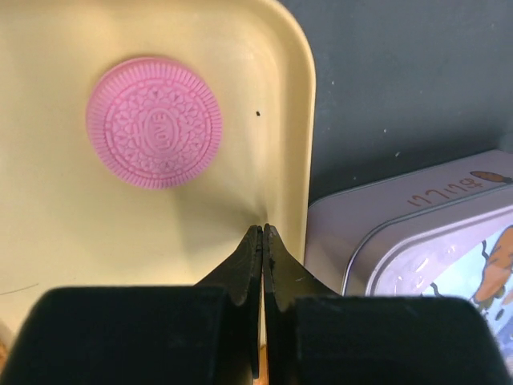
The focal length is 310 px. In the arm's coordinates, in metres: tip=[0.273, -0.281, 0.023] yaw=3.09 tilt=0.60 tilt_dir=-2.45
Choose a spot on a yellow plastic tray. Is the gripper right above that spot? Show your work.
Yellow plastic tray: at (78, 226)
Going straight down, the gripper lands at: (257, 227)
Gap right in the image ~ -0.072 m
Gap up in the image ~ 0.023 m
Image right, in the arm's axes = (cos(yaw), sin(yaw)) = (cos(3.09), sin(3.09)) = (-0.999, 0.052)
Image up, in the arm's axes = (-sin(yaw), cos(yaw)) = (-0.052, -0.999)
Move = gap right * image right + gap up * image up = -0.072 * (-0.999, 0.052) + 0.023 * (-0.052, -0.999) = (0.071, -0.027) m
Goal = tip + move = (0.273, -0.281) + (0.071, -0.027) = (0.344, -0.308) m
Length of the move = sqrt(0.071**2 + (-0.027)**2) = 0.076 m
Lined up (within 0.02 m)? 0.076 >= 0.02, so no
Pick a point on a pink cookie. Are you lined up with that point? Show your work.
Pink cookie: at (154, 118)
Going straight down, the gripper lands at: (257, 227)
Gap right in the image ~ -0.040 m
Gap up in the image ~ 0.061 m
Image right, in the arm's axes = (cos(yaw), sin(yaw)) = (cos(3.09), sin(3.09)) = (-0.999, 0.052)
Image up, in the arm's axes = (-sin(yaw), cos(yaw)) = (-0.052, -0.999)
Move = gap right * image right + gap up * image up = -0.040 * (-0.999, 0.052) + 0.061 * (-0.052, -0.999) = (0.037, -0.063) m
Goal = tip + move = (0.273, -0.281) + (0.037, -0.063) = (0.310, -0.344) m
Length of the move = sqrt(0.037**2 + (-0.063)**2) = 0.073 m
Lined up (within 0.02 m)? 0.073 >= 0.02, so no
